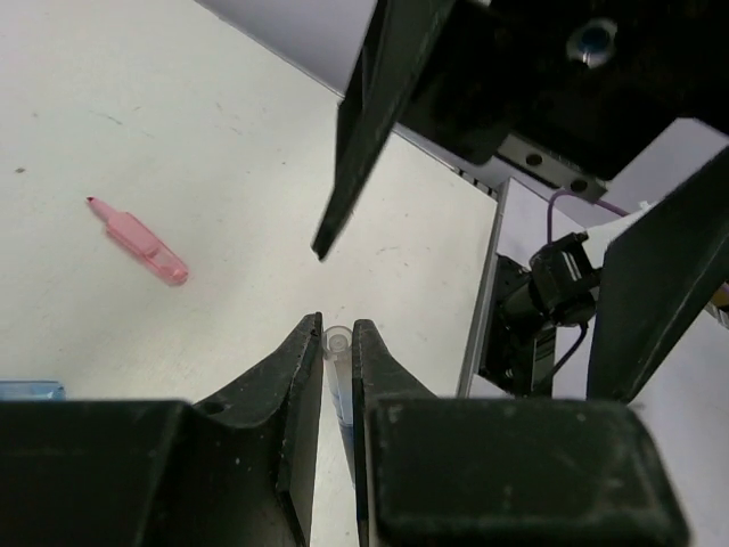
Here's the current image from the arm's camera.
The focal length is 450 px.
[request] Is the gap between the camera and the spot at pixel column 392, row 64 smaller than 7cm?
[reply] No
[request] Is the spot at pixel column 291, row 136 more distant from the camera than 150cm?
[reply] No
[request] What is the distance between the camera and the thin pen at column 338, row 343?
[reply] 14.2cm
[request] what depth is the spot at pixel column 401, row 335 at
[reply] 50.1cm
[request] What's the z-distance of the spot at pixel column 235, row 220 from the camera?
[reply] 48.1cm
